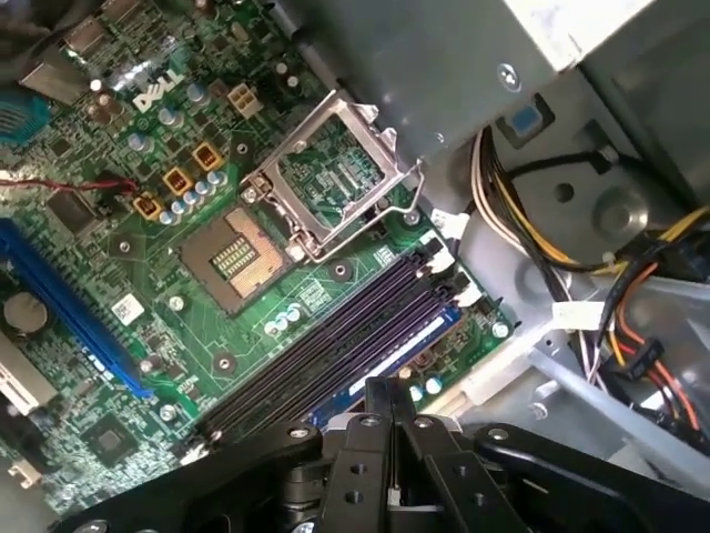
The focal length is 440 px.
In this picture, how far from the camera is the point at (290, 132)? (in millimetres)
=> Approximately 209 millimetres
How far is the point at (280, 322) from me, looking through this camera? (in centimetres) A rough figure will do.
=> Approximately 21 centimetres
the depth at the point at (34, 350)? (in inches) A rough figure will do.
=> Approximately 9 inches
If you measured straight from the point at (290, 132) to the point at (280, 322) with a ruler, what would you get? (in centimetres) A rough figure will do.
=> Approximately 9 centimetres
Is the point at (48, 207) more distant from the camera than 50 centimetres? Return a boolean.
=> False
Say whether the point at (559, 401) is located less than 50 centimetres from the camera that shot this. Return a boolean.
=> True
